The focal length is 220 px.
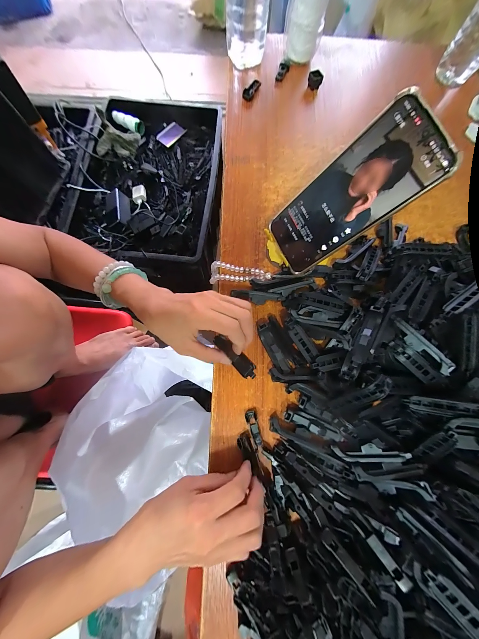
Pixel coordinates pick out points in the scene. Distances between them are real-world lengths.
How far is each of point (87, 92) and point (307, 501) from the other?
1.909 m

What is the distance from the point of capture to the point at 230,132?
1.241ft

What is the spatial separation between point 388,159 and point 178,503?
36.5 cm

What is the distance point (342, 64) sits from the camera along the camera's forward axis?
0.428m

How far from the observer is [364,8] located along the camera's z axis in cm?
66.0

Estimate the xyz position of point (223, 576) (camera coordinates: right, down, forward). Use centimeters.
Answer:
(-1.7, 27.6, 23.7)

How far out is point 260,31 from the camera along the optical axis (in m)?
0.371

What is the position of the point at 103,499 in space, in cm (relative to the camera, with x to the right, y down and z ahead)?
(-24.0, 31.6, 38.9)

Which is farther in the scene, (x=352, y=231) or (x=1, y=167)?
(x=1, y=167)

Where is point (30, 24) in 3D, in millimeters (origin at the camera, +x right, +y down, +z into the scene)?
(-1227, -1731, 1297)

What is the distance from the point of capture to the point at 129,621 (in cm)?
62.8

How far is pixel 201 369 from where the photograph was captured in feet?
1.198

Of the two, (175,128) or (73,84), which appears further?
(73,84)

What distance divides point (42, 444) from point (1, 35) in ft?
7.587

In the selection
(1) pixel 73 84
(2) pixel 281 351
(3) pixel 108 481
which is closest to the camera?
(2) pixel 281 351

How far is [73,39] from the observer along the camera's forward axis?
4.199ft

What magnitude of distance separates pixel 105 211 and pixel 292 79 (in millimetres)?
619

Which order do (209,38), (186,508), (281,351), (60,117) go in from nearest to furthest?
(186,508), (281,351), (60,117), (209,38)

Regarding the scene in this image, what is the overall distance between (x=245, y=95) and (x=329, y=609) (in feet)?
2.223

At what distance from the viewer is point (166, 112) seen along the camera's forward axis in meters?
0.771

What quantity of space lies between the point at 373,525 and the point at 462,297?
25.0cm

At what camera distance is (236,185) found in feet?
1.151

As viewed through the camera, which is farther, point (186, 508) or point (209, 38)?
point (209, 38)
